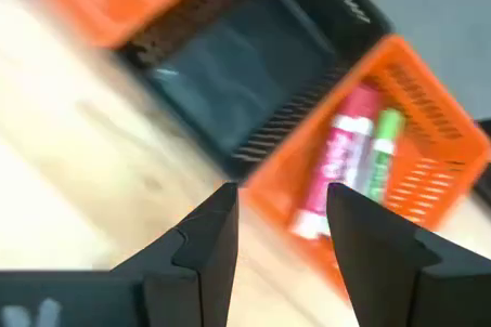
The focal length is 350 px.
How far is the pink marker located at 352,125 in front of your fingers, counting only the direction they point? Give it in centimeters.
About 14.6 centimeters, forward only.
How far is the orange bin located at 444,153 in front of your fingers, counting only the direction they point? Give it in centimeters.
About 15.6 centimeters, forward only.
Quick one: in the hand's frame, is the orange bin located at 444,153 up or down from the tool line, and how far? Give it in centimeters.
Go 5.5 centimeters down.
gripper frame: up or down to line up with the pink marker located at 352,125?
It's down.
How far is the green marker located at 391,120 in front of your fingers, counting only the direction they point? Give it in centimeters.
About 16.2 centimeters, forward only.
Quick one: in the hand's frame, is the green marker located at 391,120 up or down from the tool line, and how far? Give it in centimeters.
It's 3.0 centimeters down in the gripper's frame.
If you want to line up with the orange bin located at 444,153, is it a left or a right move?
Easy: right.
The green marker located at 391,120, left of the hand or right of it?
It's right for the green marker located at 391,120.
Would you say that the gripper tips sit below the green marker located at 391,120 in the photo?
Yes.
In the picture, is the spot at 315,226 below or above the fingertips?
In the picture, the spot at 315,226 is below the fingertips.
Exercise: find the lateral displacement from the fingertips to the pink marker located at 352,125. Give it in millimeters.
Should be 64 millimeters to the right.
